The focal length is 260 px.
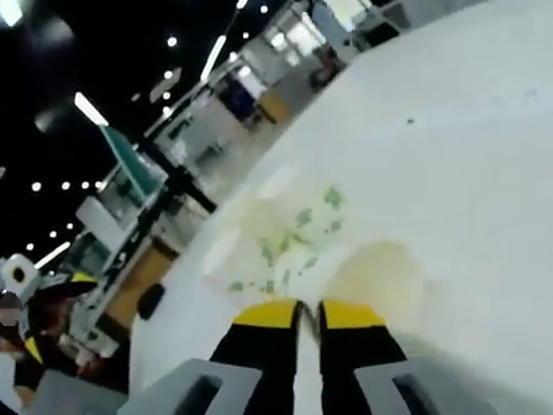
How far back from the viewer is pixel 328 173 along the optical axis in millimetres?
358

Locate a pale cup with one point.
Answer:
(385, 273)

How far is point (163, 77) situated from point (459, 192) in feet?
18.956

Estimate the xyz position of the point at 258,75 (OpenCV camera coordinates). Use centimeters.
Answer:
(-44.0, -280.6, 513.9)

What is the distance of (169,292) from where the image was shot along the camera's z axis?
51.8 centimetres

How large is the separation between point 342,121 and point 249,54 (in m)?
5.473

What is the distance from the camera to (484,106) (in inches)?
7.56

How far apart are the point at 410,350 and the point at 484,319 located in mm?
45

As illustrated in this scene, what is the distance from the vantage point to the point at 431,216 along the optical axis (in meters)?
0.173

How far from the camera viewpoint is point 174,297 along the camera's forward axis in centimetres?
47.5

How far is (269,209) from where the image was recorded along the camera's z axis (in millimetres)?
208

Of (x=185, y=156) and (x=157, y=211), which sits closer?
(x=157, y=211)

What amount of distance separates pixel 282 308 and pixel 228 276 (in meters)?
0.093

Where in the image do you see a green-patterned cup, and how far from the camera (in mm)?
[293, 230], 208 mm

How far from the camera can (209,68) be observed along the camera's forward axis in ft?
17.133

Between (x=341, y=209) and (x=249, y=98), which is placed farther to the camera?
(x=249, y=98)

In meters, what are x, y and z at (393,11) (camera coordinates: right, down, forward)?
(0.748, -1.302, 1.259)

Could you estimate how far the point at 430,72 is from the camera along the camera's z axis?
13.26 inches

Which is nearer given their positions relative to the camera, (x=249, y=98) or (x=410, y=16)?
(x=410, y=16)
